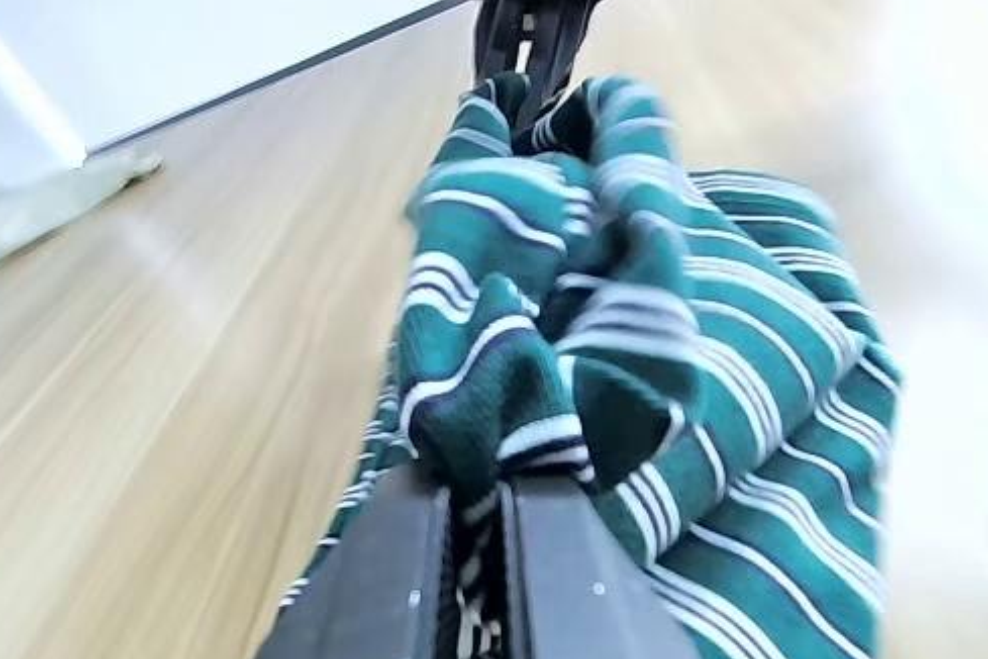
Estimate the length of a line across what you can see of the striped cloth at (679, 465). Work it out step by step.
Actual size ≈ 16.4 cm
Edge pixels: (364, 446), (877, 478)
Apparent size = √((877 - 364)² + (478 - 446)²) = 514 px
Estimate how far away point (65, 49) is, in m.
0.812
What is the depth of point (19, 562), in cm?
25.9
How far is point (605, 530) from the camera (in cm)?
7.3
